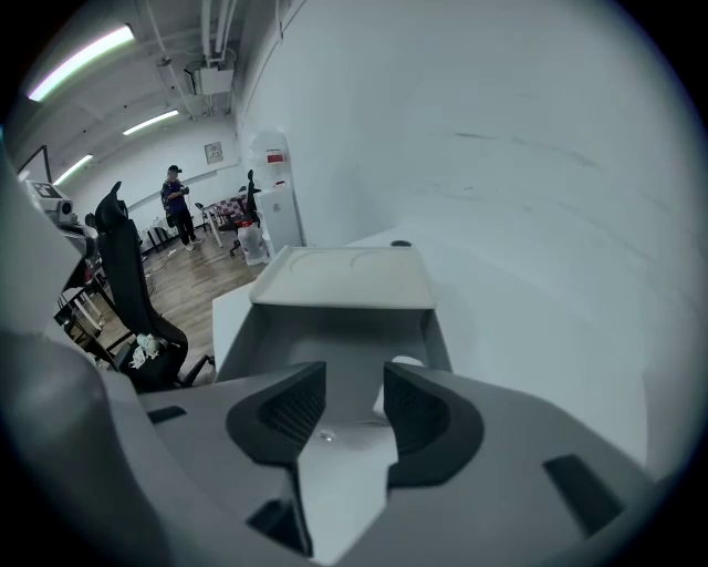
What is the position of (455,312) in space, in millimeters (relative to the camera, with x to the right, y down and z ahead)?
(171, 54, 256)

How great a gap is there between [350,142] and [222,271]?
198.8cm

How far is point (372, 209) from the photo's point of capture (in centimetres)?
63.5

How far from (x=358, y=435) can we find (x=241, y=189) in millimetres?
4727

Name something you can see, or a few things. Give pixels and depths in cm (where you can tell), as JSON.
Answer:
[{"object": "person", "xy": [175, 202]}, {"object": "box", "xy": [332, 330], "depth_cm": 23.0}]

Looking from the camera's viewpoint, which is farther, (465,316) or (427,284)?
(465,316)

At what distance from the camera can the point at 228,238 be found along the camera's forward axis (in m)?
2.538

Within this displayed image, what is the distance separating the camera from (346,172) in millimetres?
650

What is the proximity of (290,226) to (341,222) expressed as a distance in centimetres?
66.5

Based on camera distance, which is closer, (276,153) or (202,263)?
(276,153)

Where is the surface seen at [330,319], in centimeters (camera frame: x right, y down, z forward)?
(-3.3, 5.3, 22.5)

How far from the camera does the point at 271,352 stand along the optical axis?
20.6 cm

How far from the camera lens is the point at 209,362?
2.621 ft

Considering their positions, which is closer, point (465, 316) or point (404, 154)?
point (465, 316)

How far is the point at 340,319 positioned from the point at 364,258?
0.100m

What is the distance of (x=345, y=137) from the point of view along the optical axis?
0.563 metres

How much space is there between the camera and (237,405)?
0.145 feet

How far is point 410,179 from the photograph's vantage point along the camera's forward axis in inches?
17.67
